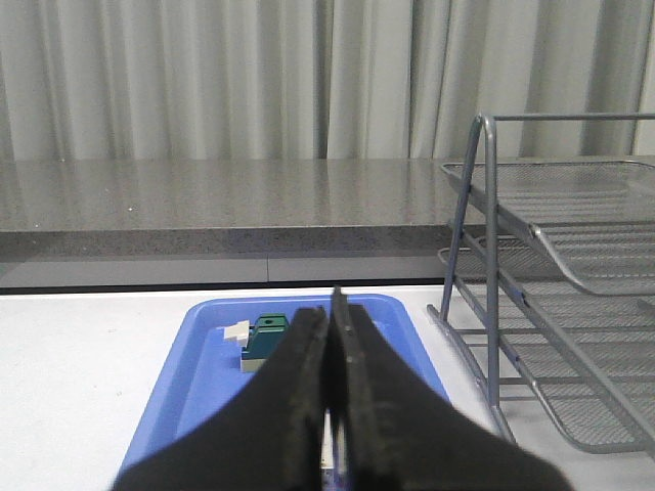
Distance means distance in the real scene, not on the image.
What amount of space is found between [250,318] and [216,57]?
859 mm

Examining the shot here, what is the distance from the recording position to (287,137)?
4.375 feet

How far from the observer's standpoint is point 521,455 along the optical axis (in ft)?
0.204

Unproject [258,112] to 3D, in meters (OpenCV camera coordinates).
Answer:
(-0.176, -0.279, 1.268)

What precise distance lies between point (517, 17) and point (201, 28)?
77.3 cm

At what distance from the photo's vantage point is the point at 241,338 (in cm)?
51.9

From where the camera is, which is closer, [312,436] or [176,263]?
[312,436]

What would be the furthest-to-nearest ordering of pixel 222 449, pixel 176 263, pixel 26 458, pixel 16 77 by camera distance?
pixel 16 77 > pixel 176 263 > pixel 26 458 > pixel 222 449

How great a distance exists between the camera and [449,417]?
7.1 centimetres

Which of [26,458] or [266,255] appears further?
[266,255]

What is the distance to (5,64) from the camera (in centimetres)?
119.3

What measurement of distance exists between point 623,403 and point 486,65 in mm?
1163

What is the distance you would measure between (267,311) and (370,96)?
31.45 inches

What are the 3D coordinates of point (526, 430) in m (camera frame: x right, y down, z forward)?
(0.176, 0.184, 0.450)

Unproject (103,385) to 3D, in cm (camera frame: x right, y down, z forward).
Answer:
(-22.8, 16.5, 51.5)

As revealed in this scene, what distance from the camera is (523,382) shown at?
495mm

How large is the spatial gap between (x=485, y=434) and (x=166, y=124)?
4.493 feet

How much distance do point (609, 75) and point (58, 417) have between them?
1407 mm

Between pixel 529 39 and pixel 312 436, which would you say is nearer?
pixel 312 436

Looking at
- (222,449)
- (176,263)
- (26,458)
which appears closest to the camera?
(222,449)

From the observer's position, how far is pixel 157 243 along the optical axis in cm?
71.2

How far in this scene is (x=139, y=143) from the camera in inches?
51.40

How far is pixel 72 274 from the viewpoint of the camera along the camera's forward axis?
722mm
